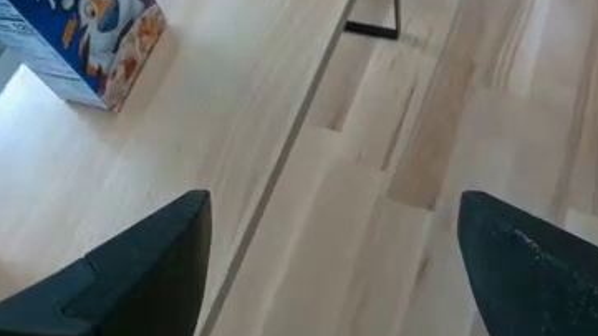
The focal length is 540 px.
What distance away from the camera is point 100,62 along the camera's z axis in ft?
0.944

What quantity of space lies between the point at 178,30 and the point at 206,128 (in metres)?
0.078

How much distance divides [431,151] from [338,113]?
0.278 feet

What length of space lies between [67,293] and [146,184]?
23.1 cm

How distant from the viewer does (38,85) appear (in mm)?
336

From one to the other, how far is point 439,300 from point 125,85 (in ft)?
0.830

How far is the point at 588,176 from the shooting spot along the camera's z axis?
39.6 cm

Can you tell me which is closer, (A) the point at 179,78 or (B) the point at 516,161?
(A) the point at 179,78

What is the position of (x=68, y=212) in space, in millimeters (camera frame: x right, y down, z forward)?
(-125, 24, 291)

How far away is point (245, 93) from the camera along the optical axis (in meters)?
0.304

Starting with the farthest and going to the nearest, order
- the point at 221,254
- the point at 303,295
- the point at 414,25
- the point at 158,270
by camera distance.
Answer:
the point at 414,25 > the point at 303,295 > the point at 221,254 > the point at 158,270

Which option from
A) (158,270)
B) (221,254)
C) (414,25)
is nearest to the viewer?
(158,270)

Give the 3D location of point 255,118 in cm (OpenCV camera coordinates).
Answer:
(-2.4, -2.8, 29.6)

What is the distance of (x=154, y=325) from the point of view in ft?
0.249

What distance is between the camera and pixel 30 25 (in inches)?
9.44

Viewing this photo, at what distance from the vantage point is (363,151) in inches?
17.30

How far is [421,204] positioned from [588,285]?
0.347m

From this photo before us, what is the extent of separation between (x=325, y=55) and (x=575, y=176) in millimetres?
221

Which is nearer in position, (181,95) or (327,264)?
(181,95)

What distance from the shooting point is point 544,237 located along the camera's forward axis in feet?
0.276

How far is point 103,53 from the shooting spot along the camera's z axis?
289 millimetres

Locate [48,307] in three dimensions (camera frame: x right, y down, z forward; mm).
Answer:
(-29, 16, 62)
